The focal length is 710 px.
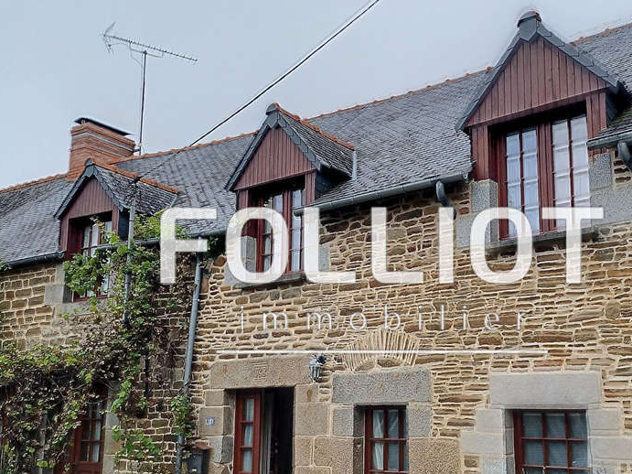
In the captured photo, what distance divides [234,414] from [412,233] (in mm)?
3217

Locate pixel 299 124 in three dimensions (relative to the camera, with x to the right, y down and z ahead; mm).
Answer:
(-192, -1379, 8938)

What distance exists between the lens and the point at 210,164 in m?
12.4

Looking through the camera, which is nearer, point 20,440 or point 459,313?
point 459,313

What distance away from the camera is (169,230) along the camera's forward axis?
9600 mm

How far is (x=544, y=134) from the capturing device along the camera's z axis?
6.84m

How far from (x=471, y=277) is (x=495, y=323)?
52cm

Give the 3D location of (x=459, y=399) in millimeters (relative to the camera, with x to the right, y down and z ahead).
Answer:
(1364, 1542, 6603)

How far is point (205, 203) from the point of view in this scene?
10217 mm

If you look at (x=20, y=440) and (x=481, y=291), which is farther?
(x=20, y=440)

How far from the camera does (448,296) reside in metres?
6.93

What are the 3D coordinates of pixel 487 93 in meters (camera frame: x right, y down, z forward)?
(1.72, -1.43, 7.07)

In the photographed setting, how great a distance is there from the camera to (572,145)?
6.62m

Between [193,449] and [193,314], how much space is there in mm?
1656

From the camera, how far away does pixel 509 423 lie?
6.31 metres

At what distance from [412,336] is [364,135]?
3.79m

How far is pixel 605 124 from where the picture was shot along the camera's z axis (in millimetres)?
6281

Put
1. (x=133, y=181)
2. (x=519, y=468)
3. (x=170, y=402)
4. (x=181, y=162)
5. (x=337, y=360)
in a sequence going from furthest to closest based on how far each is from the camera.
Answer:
(x=181, y=162)
(x=133, y=181)
(x=170, y=402)
(x=337, y=360)
(x=519, y=468)

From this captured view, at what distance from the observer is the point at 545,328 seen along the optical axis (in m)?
6.22

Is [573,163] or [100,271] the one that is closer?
[573,163]

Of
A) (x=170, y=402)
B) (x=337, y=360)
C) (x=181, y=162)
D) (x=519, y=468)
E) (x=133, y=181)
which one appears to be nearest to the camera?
(x=519, y=468)

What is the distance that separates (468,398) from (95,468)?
584 cm

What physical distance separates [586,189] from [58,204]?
9.71m
